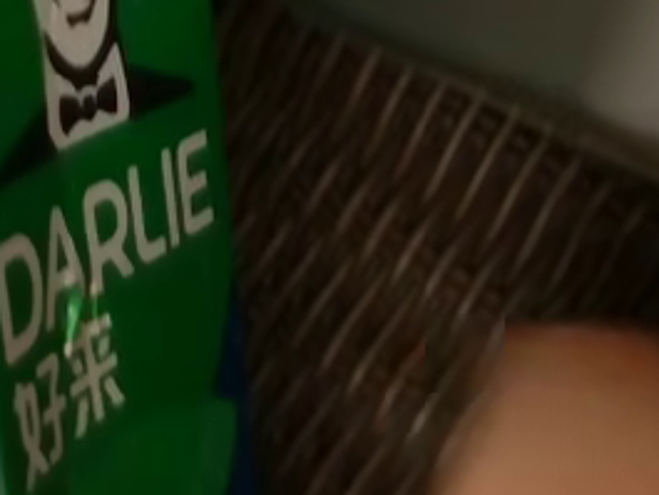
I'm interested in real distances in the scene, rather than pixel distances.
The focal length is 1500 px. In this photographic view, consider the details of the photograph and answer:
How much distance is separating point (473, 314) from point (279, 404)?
3.3 centimetres

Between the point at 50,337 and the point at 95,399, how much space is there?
11 millimetres

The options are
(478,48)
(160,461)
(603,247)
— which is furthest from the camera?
(603,247)

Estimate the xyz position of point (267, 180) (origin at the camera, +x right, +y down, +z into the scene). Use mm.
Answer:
(-9, -10, 232)

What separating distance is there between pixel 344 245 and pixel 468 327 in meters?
0.023

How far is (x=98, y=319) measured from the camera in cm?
14.7

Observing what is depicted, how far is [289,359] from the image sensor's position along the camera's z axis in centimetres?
23.2

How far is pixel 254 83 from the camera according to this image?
0.233m

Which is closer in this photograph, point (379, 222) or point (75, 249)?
point (75, 249)

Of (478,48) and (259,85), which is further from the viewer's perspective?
(259,85)

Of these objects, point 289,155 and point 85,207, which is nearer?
point 85,207

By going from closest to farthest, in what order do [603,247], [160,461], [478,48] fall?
[478,48] → [160,461] → [603,247]

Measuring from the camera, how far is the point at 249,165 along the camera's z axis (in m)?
0.233

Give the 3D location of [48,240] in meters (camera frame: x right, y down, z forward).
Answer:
(-0.025, -0.001, 0.138)

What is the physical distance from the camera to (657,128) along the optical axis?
0.350 feet

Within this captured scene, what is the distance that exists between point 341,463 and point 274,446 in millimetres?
11

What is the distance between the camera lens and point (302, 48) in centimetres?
22.9

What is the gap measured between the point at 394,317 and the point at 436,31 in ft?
0.330

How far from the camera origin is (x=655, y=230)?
21.3 centimetres

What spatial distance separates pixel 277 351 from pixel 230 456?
0.178 ft

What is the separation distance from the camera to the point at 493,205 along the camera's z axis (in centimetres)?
22.1

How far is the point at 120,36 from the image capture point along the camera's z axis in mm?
146

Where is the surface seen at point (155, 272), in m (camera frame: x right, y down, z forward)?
(-0.018, 0.003, 0.157)
